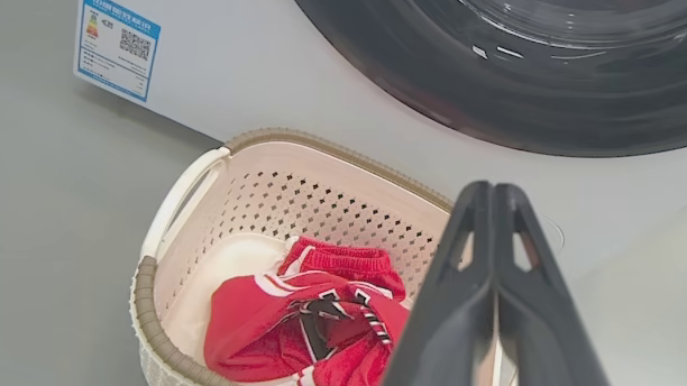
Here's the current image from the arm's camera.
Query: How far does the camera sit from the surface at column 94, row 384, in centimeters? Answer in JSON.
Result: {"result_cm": 46.9}
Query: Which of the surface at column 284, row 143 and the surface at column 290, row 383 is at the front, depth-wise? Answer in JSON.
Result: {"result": "surface at column 290, row 383"}
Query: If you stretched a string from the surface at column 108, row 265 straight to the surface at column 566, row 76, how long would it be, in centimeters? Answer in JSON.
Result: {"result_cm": 39.2}
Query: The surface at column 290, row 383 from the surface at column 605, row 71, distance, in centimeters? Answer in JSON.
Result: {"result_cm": 32.5}
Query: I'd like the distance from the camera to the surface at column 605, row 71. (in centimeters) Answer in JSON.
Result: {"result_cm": 36.8}
